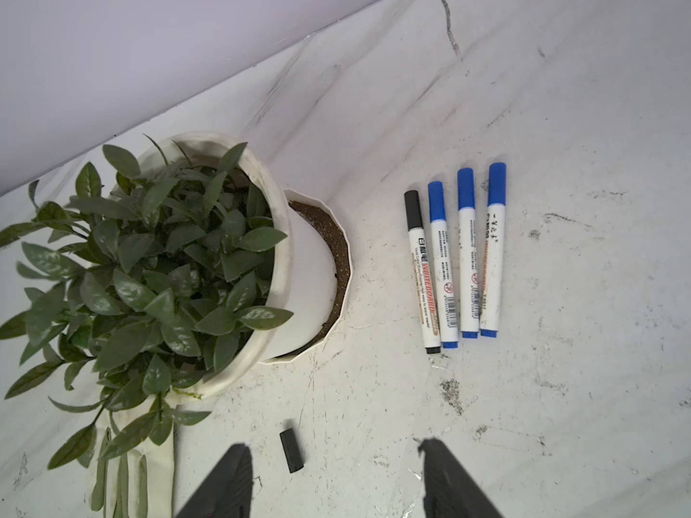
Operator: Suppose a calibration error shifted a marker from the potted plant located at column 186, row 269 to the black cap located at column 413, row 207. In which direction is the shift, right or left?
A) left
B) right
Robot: B) right
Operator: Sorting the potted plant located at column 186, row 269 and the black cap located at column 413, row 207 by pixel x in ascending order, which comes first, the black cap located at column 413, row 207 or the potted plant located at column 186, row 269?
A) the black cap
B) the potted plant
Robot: B) the potted plant
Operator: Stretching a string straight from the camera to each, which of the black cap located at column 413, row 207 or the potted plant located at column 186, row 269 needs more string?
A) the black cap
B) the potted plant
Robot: A) the black cap
